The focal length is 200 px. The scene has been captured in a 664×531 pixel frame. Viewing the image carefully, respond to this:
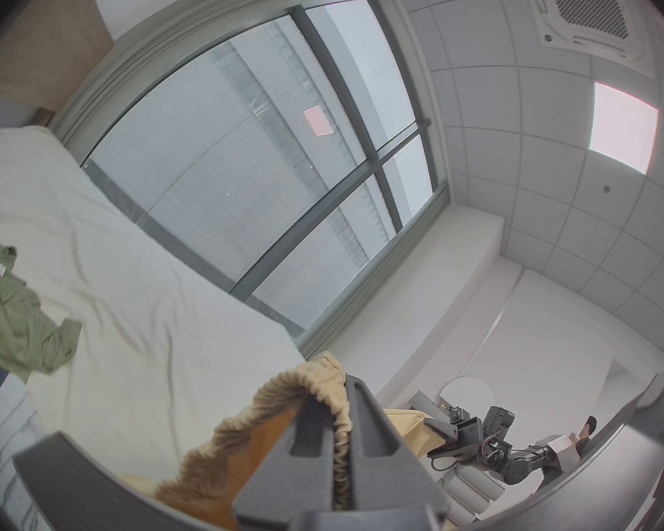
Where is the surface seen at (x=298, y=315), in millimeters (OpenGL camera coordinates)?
(-326, -483, -1949)

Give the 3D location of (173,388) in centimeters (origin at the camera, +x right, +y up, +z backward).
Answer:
(-37.1, -28.2, -35.4)

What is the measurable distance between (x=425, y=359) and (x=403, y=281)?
0.973 metres

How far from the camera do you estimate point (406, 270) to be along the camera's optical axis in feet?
7.522

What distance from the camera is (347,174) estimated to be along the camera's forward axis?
1761mm

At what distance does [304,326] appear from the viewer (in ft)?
6.731

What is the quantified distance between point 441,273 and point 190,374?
7.500 ft

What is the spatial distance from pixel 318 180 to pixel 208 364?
4.967ft

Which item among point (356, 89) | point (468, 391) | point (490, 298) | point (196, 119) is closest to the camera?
point (196, 119)

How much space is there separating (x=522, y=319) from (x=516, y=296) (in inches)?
12.69

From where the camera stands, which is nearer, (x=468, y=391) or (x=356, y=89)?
(x=356, y=89)

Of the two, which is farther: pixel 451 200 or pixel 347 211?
pixel 451 200

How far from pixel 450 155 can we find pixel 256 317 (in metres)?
2.617

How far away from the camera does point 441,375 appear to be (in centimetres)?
206.0

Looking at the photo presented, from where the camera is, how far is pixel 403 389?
214.7 cm

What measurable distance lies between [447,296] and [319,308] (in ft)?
4.384

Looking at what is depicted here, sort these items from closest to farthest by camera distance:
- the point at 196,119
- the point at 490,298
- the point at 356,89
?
the point at 196,119, the point at 356,89, the point at 490,298

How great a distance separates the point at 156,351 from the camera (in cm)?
39.1

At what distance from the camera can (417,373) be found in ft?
7.149

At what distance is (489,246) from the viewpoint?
77.77 inches

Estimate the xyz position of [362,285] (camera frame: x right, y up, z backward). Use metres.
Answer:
(0.319, -0.206, -2.083)

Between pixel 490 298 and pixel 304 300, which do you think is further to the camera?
pixel 490 298

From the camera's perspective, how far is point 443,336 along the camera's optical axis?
2.149 metres
